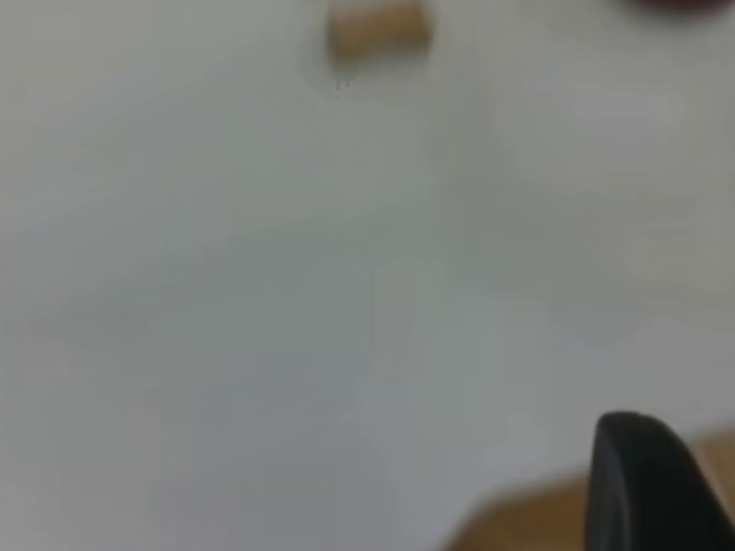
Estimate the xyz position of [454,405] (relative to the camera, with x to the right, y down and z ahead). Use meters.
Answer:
(0.047, 0.070, 0.523)

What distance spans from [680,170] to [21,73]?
1.328 ft

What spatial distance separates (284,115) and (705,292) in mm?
264

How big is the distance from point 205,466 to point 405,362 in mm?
120

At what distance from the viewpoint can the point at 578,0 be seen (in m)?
0.617

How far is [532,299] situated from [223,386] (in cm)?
17.8

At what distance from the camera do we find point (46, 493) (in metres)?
0.511

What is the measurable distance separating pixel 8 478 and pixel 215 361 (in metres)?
0.123

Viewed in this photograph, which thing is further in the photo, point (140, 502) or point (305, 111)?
point (305, 111)

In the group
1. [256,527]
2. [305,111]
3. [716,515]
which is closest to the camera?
[716,515]

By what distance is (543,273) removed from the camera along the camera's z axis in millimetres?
550

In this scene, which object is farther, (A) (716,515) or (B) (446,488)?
(B) (446,488)

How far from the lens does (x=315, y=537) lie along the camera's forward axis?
1.642ft

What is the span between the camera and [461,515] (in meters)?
0.503

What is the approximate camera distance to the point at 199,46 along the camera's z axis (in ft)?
2.004

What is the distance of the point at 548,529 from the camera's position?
500 mm

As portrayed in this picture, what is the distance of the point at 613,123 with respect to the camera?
1.919 ft

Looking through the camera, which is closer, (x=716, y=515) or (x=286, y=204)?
(x=716, y=515)

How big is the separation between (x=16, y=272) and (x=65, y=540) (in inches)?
6.13

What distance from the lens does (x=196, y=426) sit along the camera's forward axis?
52.2cm

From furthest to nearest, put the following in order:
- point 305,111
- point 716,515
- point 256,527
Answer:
point 305,111 → point 256,527 → point 716,515

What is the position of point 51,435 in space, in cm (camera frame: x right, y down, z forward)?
(-16.9, 8.6, 52.1)

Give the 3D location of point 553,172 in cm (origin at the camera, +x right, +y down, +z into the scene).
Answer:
(10.9, -6.1, 57.3)
